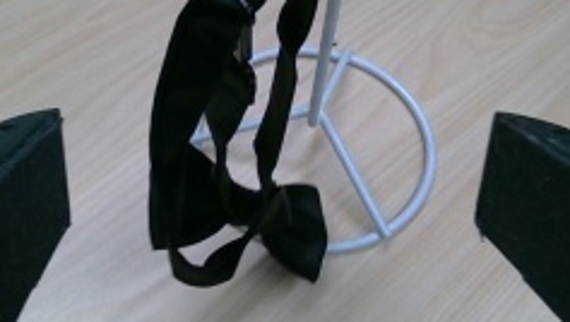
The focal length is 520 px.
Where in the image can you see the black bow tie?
[232, 128]

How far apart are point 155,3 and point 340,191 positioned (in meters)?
0.185

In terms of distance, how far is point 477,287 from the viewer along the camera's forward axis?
0.872 feet

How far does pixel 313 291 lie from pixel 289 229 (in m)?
0.034

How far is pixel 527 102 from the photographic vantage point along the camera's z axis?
1.085 feet

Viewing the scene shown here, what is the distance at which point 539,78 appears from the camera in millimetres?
342

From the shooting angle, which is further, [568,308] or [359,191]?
[359,191]

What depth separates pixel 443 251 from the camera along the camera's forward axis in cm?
27.4

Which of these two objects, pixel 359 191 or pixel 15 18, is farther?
pixel 15 18

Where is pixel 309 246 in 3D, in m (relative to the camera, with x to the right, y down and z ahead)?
(0.011, 0.040, 0.249)

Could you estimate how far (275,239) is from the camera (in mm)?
251

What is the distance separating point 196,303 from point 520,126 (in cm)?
19.0

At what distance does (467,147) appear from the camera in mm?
309

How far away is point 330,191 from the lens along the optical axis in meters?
0.287

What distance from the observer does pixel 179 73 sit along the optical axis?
12.4 centimetres

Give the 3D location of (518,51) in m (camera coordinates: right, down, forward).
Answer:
(0.152, -0.072, 0.353)

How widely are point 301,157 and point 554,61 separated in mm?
185

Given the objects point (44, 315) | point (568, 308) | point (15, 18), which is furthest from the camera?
point (15, 18)
